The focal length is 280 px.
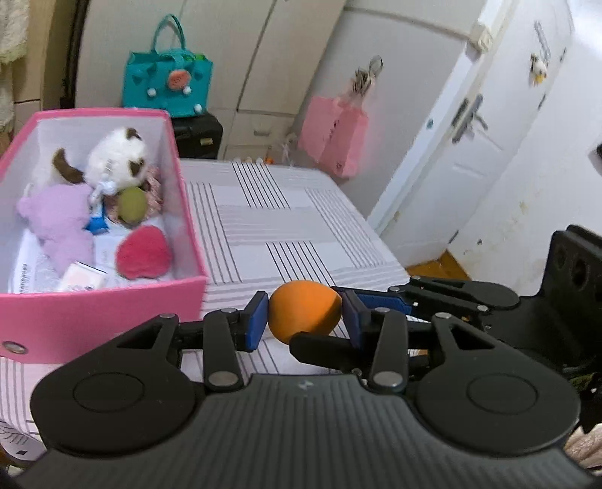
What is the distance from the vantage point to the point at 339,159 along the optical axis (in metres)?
1.071

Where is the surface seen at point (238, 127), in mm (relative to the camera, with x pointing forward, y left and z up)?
(1220, 303, 484)

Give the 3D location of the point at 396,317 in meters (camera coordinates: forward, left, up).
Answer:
(0.100, -0.035, -0.033)

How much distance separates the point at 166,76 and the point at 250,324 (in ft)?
2.899

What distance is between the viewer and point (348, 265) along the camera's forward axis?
415mm

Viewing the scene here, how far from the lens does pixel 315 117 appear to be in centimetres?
114.2

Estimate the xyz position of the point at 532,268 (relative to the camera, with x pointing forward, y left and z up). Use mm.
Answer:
(1272, -1388, -222)

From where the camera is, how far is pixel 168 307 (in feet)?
0.551

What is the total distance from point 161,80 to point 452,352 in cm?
94.4

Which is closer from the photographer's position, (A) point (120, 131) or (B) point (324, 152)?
(A) point (120, 131)

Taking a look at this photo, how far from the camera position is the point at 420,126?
2.811 ft

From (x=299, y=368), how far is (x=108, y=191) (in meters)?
0.281

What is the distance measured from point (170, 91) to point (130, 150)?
640mm

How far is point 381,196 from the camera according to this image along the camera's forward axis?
3.387ft

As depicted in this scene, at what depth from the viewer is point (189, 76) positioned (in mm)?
734

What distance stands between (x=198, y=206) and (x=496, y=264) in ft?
5.851

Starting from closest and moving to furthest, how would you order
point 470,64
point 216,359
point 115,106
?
1. point 216,359
2. point 470,64
3. point 115,106

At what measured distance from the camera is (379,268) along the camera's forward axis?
1.441 feet

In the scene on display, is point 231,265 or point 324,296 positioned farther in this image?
point 231,265

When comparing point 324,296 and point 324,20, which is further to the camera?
point 324,20

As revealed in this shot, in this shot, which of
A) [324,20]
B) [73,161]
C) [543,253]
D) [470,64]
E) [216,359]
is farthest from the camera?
[543,253]

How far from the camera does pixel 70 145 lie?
27.5cm

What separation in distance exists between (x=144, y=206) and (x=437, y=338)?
0.328 m
